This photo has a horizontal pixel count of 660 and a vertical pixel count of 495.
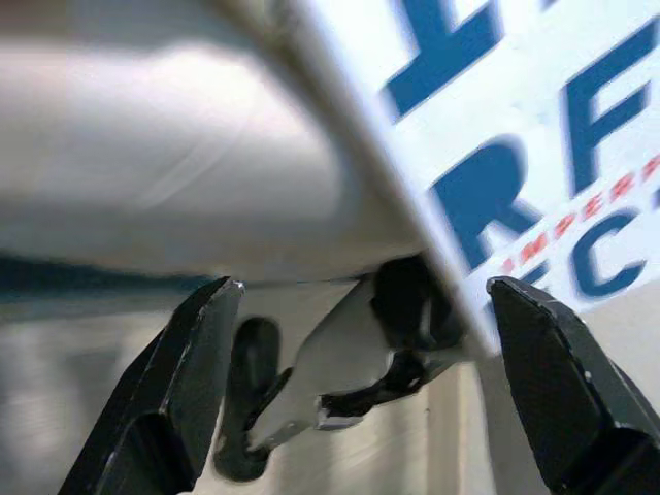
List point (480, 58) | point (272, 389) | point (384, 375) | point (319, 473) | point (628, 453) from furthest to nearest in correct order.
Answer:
1. point (319, 473)
2. point (272, 389)
3. point (384, 375)
4. point (480, 58)
5. point (628, 453)

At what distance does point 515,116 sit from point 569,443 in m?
0.08

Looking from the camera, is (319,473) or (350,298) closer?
(350,298)

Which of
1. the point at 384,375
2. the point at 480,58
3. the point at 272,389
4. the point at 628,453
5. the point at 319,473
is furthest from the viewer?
the point at 319,473

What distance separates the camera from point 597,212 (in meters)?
0.15

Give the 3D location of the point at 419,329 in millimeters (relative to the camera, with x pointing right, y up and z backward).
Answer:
(57, -55, -280)

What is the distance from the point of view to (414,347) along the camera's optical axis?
29.1cm

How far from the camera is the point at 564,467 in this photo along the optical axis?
0.249 feet

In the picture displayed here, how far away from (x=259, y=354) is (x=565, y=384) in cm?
50.7

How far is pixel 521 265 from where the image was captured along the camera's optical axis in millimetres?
147

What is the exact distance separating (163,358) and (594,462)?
0.08 metres

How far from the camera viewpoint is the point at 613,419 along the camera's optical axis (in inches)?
2.64

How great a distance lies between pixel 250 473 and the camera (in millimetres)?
570

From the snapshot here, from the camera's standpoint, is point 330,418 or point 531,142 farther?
point 330,418

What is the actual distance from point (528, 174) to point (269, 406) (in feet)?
1.30

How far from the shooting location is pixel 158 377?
0.236ft

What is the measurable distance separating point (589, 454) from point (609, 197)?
104 mm

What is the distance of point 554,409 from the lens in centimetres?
8.0

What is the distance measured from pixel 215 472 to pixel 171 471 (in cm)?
58.5

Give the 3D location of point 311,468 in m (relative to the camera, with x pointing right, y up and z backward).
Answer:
(-0.032, -0.350, -0.665)

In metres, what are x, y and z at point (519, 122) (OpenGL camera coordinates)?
(0.053, 0.035, -0.120)

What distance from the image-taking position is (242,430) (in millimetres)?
530

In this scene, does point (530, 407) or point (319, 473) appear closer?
point (530, 407)
